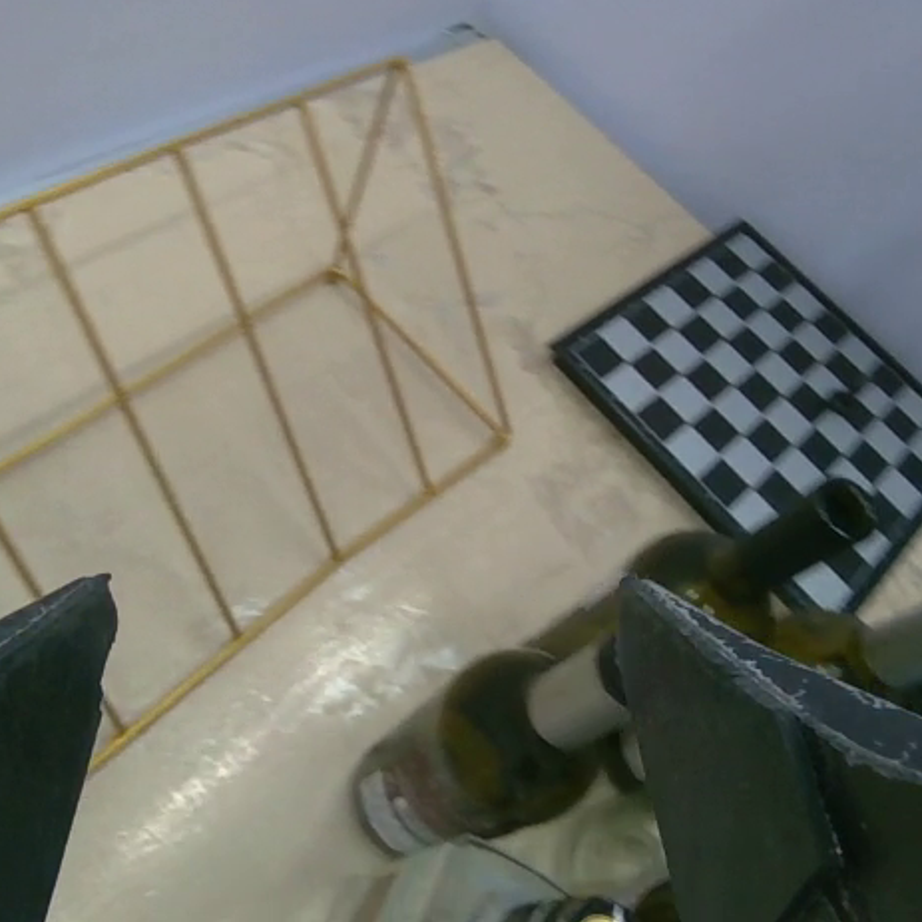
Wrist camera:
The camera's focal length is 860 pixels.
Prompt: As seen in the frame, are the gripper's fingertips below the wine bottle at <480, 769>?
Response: No

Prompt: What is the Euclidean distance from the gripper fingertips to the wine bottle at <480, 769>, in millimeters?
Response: Around 222 mm

